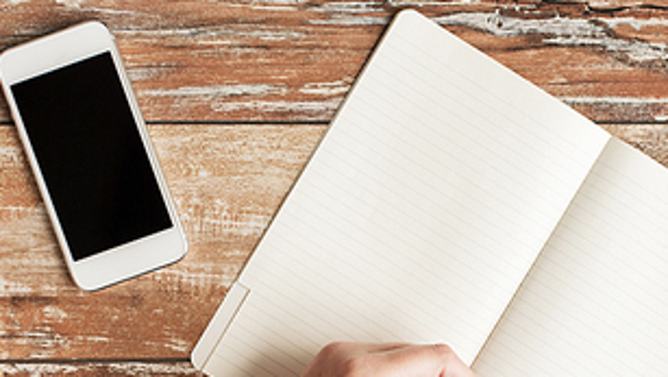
what is distance of point (316,247) to the camera

50.6 cm.

How far away from the viewer does the open notebook @ (505,299) sit?

50.7 cm.

How much distance separates the camera from the white smartphone @ (92,155)?

49.3 cm.

From this vantage point, how far off is point (162,199)?

49.9 cm.

Would point (186,173) be more than 30 cm from the camera in this shot?

Yes.

